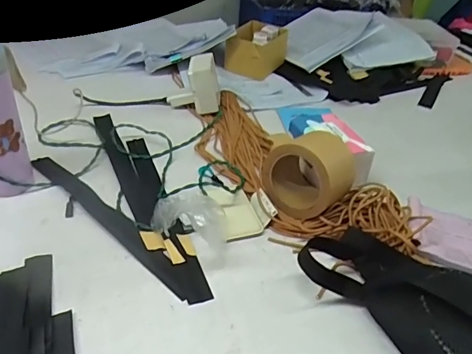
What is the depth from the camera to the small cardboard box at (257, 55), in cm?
103.8
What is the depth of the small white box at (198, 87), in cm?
83.3
